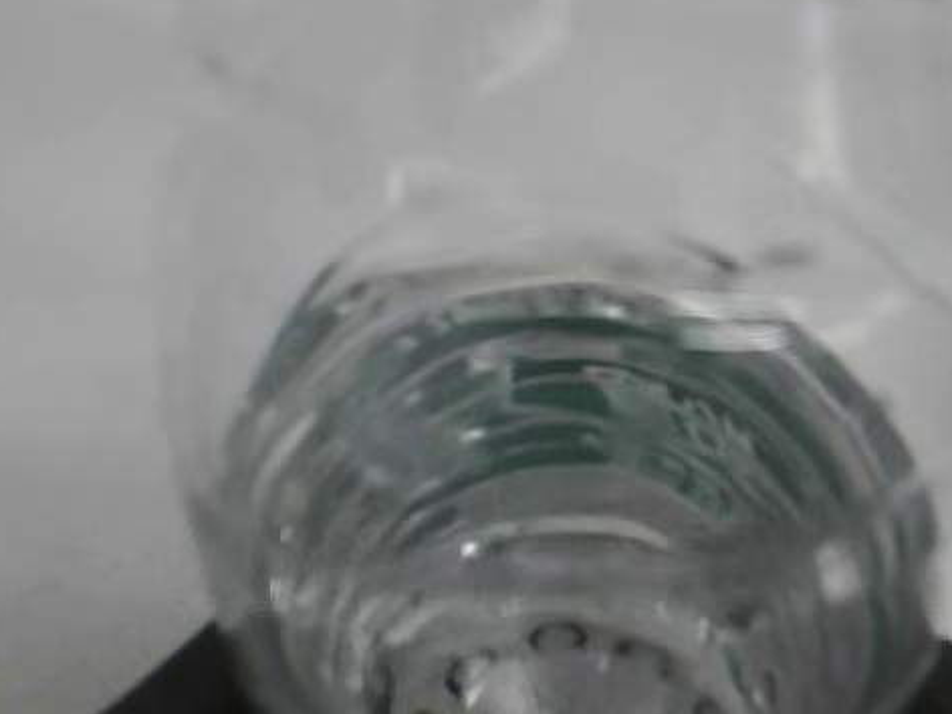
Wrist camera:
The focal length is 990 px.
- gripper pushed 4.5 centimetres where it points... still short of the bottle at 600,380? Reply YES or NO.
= YES
